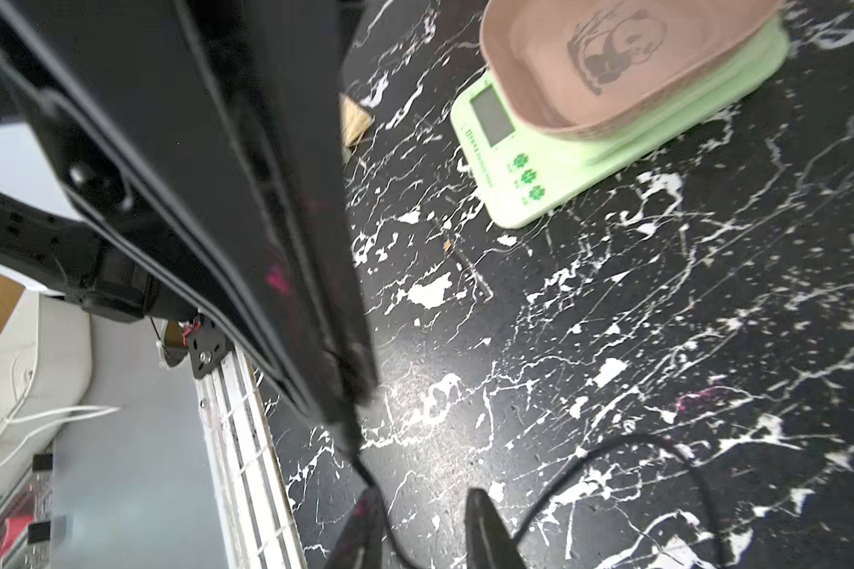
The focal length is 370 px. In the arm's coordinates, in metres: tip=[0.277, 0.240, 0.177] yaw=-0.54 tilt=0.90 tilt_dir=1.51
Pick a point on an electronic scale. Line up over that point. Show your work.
Electronic scale: at (532, 169)
Spot straight below the gripper: (558, 460)
Offset right in the picture ≈ 0.005 m, after correcting for the viewing angle (in raw pixels, the point is left of the landing spot)
Offset up in the picture ≈ 0.182 m
Picture right, in the arm's axes = (cos(yaw), sin(yaw)) = (cos(-0.54), sin(-0.54)) = (0.858, -0.514)
Picture up, in the arm's axes = (-sin(yaw), cos(yaw)) = (0.514, 0.858)
Move = offset right · picture right + offset up · picture up = 0.005 · (0.858, -0.514) + 0.182 · (0.514, 0.858) = (0.098, 0.154) m
Goal = tip + move = (0.277, 0.240) + (0.098, 0.154) = (0.375, 0.394) m
Distance to move = √(0.098² + 0.154²) = 0.183 m
Already lined up (within 0.02 m)? 0.183 ≥ 0.02, so no
